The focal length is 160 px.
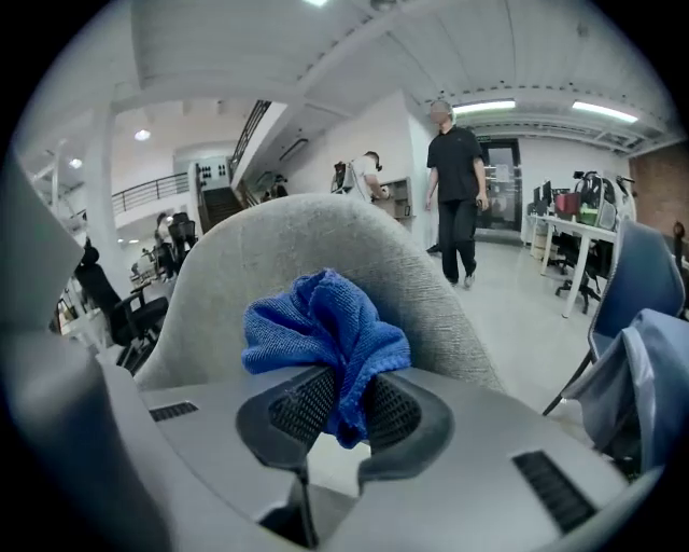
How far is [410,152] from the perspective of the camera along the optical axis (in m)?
2.098

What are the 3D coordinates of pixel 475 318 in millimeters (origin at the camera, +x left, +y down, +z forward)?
(-1016, 326, 1101)

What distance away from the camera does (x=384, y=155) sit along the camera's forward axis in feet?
7.868

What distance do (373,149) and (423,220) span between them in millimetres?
1587

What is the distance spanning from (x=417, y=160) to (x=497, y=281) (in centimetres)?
216.2

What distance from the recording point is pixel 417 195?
234.6cm

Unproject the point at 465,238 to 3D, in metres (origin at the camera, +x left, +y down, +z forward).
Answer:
(-1.229, -0.412, 1.481)

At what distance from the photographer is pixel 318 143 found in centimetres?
331.4

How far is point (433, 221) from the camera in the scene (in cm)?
293.5

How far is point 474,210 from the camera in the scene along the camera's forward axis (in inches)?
56.44

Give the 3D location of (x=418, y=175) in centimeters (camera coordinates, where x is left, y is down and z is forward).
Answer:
(-112.9, -166.7, 228.1)

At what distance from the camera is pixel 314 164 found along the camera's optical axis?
3.637 metres

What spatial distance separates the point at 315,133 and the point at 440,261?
3942 mm

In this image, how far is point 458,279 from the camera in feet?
5.807

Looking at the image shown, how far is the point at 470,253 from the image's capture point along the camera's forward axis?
1.516m
